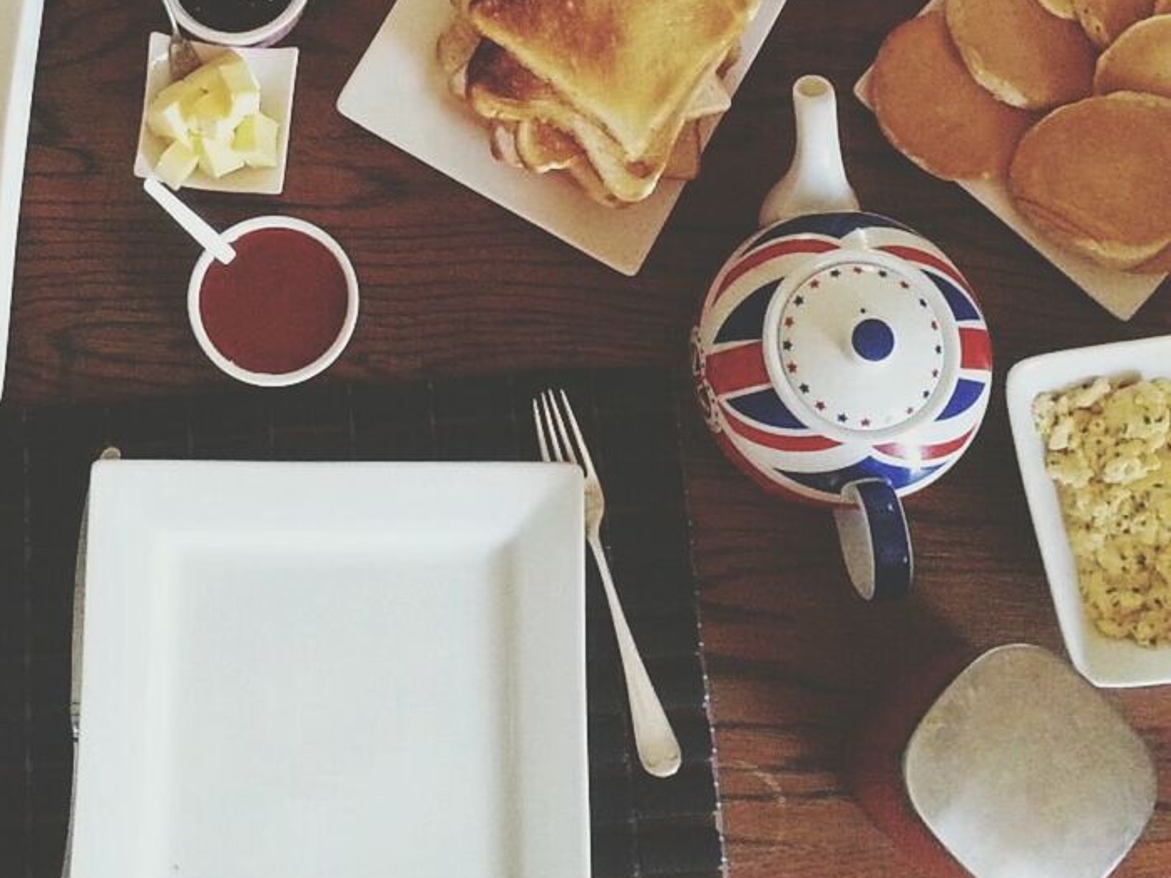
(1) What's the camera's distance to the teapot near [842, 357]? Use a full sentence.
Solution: The teapot near [842, 357] appears at a camera distance of 1003 millimeters.
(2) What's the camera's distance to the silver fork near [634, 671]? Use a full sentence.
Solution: The silver fork near [634, 671] appears at a camera distance of 1091 millimeters.
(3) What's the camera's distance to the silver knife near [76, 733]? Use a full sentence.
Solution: The silver knife near [76, 733] appears at a camera distance of 1098 millimeters.
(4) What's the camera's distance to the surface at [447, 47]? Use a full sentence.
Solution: The surface at [447, 47] appears at a camera distance of 1140 millimeters.
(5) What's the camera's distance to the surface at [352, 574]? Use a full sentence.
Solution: The surface at [352, 574] appears at a camera distance of 1104 millimeters.
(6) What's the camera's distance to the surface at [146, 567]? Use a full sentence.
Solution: The surface at [146, 567] appears at a camera distance of 1091 millimeters.
